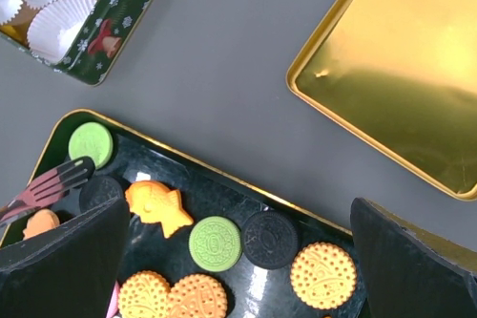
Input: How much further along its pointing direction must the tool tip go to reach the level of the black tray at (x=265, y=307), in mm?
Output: about 18 mm
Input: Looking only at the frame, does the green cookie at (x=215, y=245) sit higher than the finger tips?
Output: no
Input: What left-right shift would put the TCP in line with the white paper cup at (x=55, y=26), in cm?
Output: left by 17.5 cm
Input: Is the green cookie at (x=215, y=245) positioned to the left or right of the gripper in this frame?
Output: left
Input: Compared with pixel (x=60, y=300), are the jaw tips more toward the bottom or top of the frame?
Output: top
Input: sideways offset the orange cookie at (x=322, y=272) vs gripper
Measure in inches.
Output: right by 2.4 in
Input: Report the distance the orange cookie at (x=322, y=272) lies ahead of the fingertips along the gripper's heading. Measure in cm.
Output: about 3.3 cm
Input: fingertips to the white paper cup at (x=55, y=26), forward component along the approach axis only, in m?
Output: about 0.236 m
